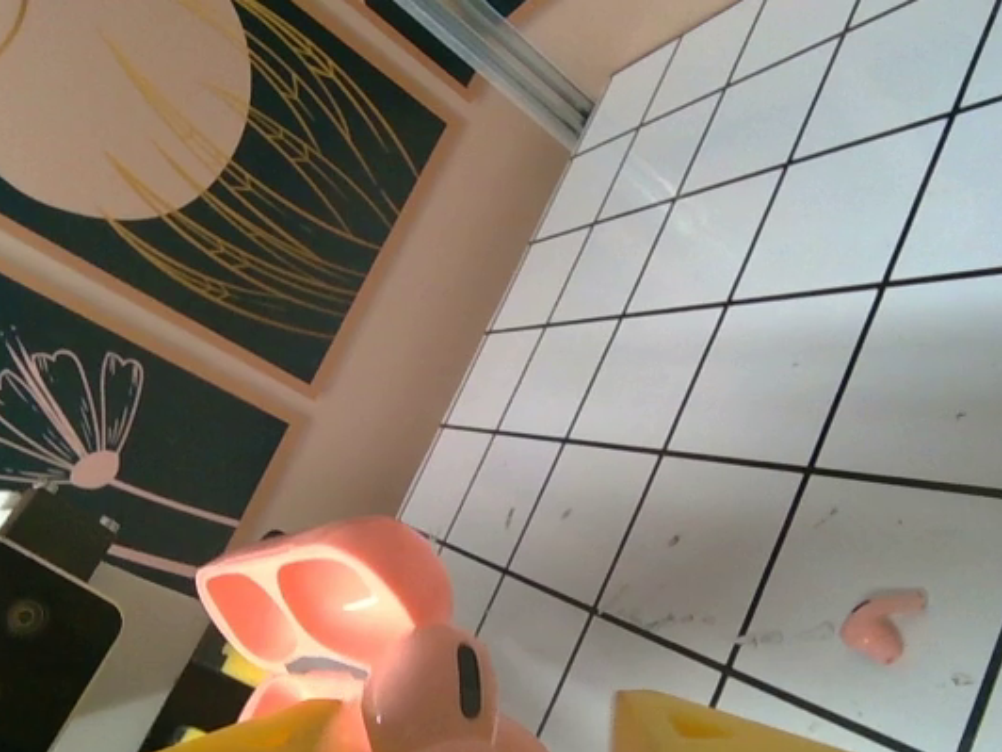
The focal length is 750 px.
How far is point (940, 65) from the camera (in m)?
0.393
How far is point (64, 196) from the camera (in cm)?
62.4
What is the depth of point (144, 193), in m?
0.651
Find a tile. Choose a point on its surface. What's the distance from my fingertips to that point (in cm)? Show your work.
Where the fingertips would meet: pixel (477, 734), depth: about 9.3 cm
Tile: pixel (861, 541), depth: about 30.8 cm
Forward = object depth - fingertip depth = 30.8 - 9.3 = 21.5 cm
Right of the fingertips: about 16.5 cm
Down from the fingertips: about 0.0 cm
Distance = sqrt(forward^2 + right^2 + down^2) = sqrt(21.5^2 + 16.5^2 + 0.0^2) = 27.1 cm
